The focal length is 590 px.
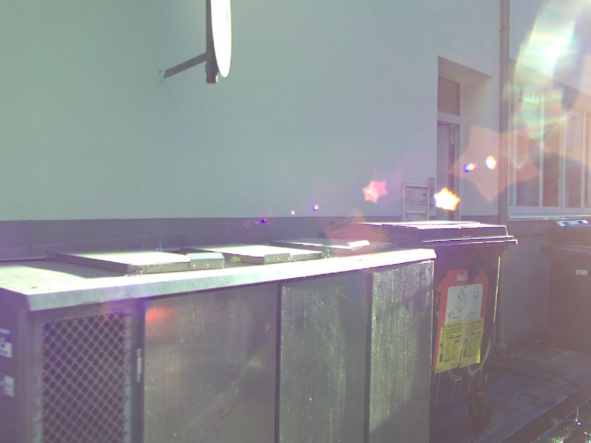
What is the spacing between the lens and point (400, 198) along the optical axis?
4846 millimetres

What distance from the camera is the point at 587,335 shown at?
6582 mm

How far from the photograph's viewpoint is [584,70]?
27.7 feet

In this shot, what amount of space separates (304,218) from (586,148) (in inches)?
282

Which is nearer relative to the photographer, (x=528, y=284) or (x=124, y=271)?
(x=124, y=271)

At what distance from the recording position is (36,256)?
2246 mm

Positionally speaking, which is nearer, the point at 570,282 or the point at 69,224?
the point at 69,224

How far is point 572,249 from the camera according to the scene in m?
6.67

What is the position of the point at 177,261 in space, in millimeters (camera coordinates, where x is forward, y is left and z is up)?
(2543, 525, -171)

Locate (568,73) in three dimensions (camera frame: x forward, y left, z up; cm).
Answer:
(794, -333, 177)

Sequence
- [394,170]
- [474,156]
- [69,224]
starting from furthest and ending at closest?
[474,156] → [394,170] → [69,224]

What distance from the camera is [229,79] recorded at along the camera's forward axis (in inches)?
131

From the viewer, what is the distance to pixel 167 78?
2.99 meters

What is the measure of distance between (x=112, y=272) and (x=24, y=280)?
442 mm

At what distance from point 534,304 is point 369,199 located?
11.6ft

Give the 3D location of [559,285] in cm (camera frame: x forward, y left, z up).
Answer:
(677, -276, -65)

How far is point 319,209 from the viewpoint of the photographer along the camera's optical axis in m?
4.03

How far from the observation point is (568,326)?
674cm

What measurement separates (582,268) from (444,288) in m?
3.69

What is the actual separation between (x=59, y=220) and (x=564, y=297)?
232 inches

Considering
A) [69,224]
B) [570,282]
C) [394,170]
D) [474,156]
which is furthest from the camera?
[570,282]

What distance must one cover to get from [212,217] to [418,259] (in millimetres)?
1101
